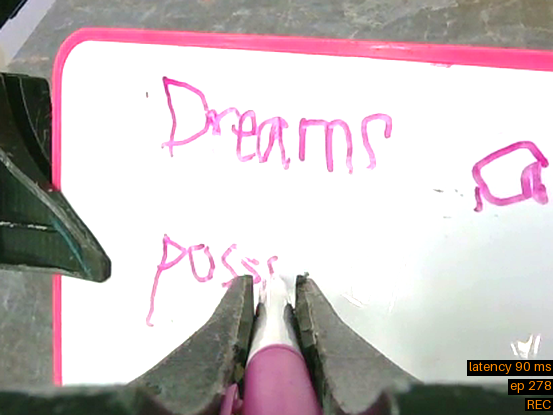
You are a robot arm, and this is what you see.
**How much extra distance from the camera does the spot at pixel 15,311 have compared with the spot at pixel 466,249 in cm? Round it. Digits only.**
28

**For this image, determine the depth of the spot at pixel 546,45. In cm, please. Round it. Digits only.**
37

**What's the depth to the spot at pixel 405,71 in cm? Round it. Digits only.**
18

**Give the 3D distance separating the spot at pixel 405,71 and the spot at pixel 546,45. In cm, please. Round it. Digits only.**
25

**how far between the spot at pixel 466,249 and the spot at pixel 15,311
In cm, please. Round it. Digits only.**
42

